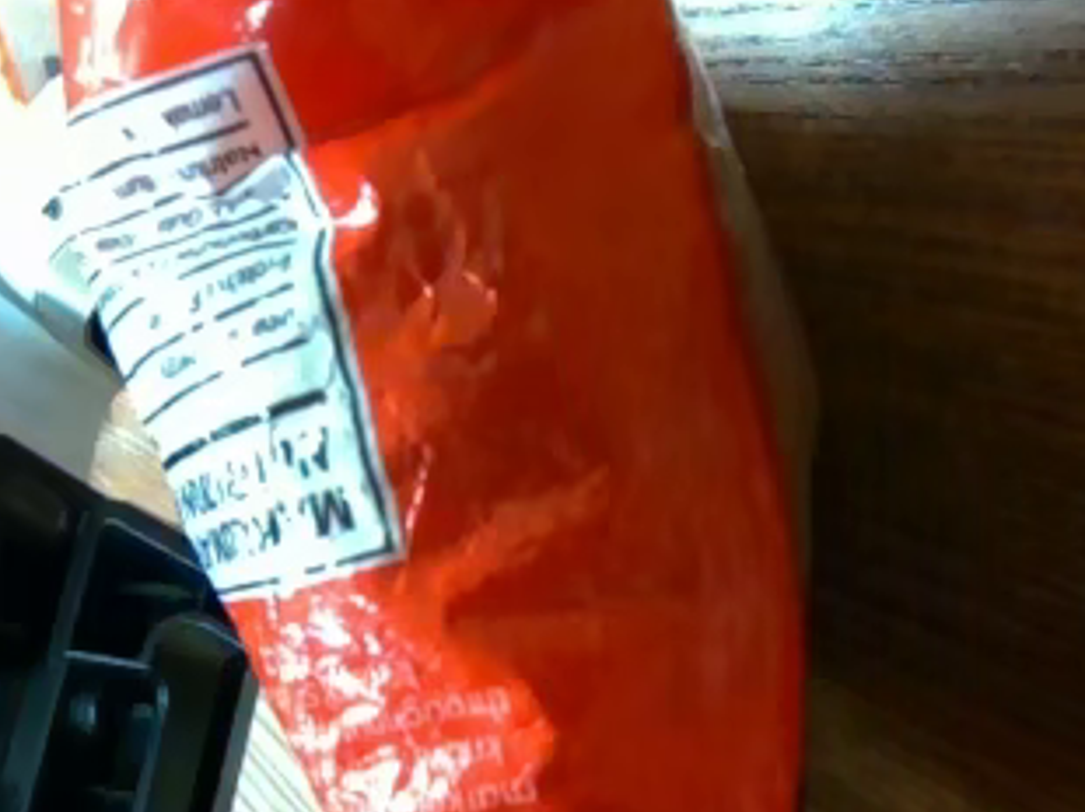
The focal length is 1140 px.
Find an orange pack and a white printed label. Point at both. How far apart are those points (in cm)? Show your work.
Orange pack: at (400, 243), depth ≈ 7.0 cm
White printed label: at (197, 232), depth ≈ 7.3 cm
Offset in the image plane ≈ 1.3 cm
Depth offset = 7.3 - 7.0 = 0.3 cm
Distance = sqrt(offset in the image plane^2 + depth offset^2) = sqrt(1.3^2 + 0.3^2) = 1.3 cm
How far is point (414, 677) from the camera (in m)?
0.072
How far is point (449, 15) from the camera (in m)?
0.072
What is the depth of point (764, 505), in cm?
8.3
